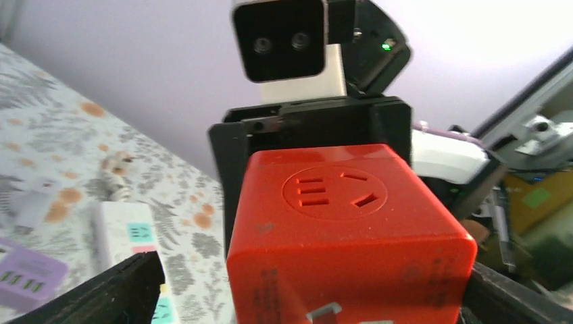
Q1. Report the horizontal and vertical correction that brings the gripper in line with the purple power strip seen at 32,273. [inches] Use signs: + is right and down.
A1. (-11.4, +7.0)

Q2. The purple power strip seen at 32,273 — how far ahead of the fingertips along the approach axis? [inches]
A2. 6.5

